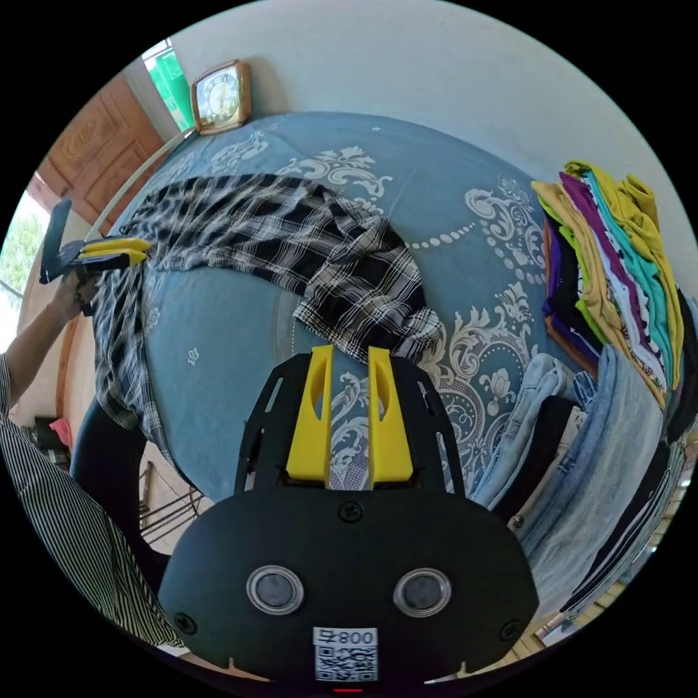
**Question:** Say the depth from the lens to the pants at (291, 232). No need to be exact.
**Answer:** From the viewpoint of this photo, the pants at (291, 232) is 25 centimeters away.

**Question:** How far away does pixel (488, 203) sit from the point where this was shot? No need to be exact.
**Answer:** Pixel (488, 203) is at a depth of 25 centimeters.

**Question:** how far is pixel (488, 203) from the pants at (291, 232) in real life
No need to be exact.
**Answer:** Going straight from the pants at (291, 232) to pixel (488, 203) covers 34 centimeters.

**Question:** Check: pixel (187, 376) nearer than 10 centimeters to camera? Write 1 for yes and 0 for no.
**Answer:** 0

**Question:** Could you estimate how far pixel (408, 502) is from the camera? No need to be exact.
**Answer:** The depth of pixel (408, 502) is 5 centimeters.

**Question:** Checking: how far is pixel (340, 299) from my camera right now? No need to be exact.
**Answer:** The z-distance from the camera to pixel (340, 299) is 22 centimeters.

